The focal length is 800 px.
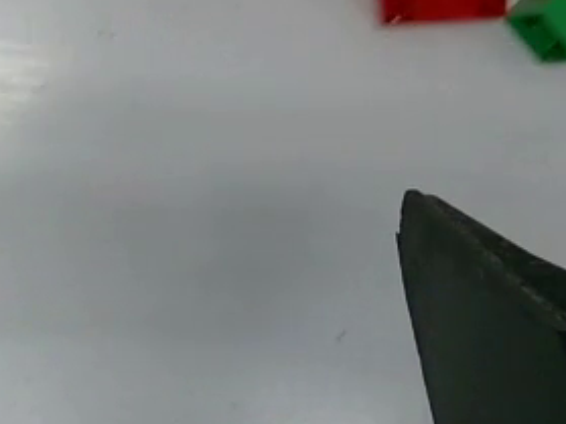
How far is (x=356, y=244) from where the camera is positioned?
1.262 ft

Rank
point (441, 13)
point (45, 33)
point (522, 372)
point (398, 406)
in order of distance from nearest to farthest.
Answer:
point (522, 372) → point (45, 33) → point (441, 13) → point (398, 406)

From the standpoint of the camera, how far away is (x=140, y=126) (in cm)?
34.8

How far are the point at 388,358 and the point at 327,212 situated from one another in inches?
3.04

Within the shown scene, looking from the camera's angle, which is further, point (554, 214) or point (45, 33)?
point (554, 214)

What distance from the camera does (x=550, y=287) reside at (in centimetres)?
10.0

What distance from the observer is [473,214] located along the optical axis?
0.401m

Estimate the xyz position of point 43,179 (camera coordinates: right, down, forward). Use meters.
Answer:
(-0.104, -0.014, 0.339)

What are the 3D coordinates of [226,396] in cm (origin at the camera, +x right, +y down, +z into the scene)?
(-2.7, 8.4, 37.6)

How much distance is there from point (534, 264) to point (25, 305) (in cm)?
27.8

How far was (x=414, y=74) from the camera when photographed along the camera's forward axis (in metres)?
0.383

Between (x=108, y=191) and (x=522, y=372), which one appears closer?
(x=522, y=372)

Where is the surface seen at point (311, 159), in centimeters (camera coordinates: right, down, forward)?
(1.3, -2.5, 37.3)

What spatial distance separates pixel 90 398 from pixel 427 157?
0.629ft

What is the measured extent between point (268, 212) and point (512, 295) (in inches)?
10.83

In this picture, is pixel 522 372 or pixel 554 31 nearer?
pixel 522 372

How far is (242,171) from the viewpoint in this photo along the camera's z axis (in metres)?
0.364

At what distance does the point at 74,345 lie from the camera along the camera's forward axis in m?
0.352

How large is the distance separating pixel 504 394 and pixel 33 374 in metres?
0.285

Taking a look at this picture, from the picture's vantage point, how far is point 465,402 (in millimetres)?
116

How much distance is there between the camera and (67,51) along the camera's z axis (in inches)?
13.19

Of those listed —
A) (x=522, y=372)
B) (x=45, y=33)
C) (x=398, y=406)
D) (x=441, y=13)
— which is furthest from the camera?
(x=398, y=406)

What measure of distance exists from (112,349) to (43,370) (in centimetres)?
3.1
